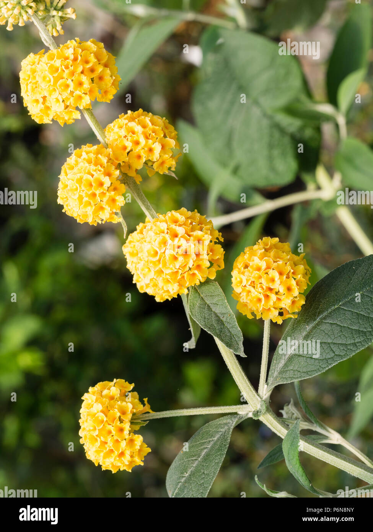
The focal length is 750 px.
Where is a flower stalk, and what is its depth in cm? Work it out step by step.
Pixel: (194, 412)
Endpoints: (132, 417), (250, 407)
Size in pixels = √((250 − 132)² + (417 − 407)²) = 118 px
Physical size ≈ 2.2 cm
Depth = focal length × physical size / size in pixels = 750 × 2.2 / 118 = 14.0 cm
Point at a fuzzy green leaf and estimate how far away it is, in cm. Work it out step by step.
Pixel: (201, 459)
Endpoints: (174, 496), (231, 416)
Size in pixels = √((231 − 174)² + (496 − 416)²) = 98 px
Physical size ≈ 1.9 cm
Depth = focal length × physical size / size in pixels = 750 × 1.9 / 98 = 14.5 cm
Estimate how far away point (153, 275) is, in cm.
13.8
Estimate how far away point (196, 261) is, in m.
0.137
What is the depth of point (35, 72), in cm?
14.3
